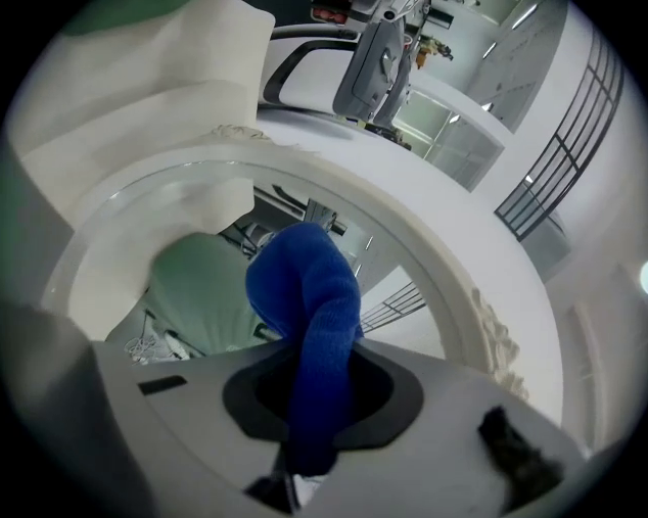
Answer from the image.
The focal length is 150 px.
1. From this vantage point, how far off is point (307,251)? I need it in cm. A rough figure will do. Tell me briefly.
10 cm, roughly.
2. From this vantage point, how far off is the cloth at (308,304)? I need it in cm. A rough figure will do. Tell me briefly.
10 cm, roughly.
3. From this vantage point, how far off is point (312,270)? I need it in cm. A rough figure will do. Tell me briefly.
10 cm, roughly.
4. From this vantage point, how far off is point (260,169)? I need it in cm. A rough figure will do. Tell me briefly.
24 cm, roughly.
